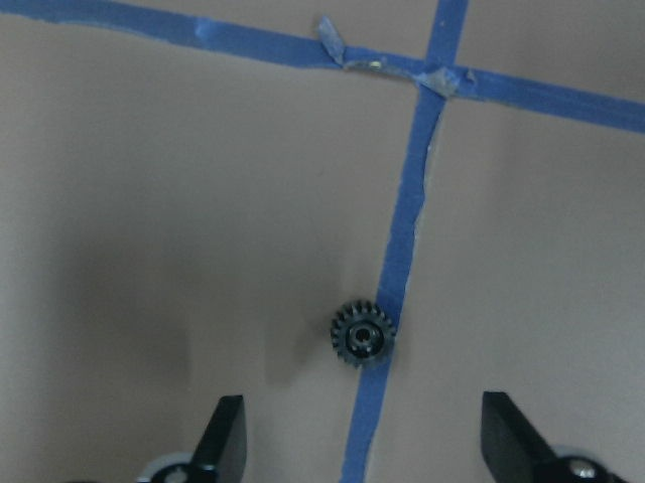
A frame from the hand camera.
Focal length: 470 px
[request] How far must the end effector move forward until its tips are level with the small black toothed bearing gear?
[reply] 1.1 centimeters
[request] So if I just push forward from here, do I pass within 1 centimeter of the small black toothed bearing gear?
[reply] Nope
